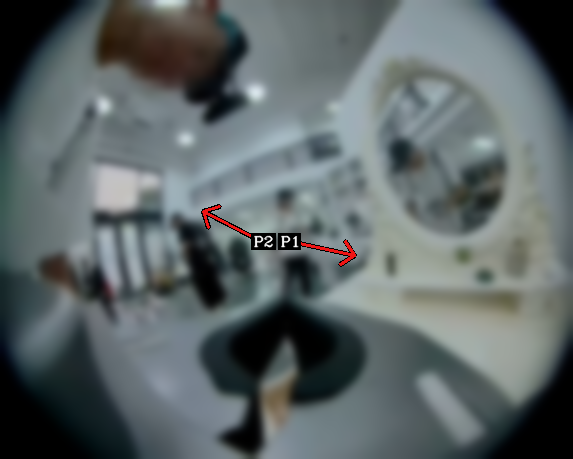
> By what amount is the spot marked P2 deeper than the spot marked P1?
3.75 meters
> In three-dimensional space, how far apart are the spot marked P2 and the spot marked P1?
5.69 meters
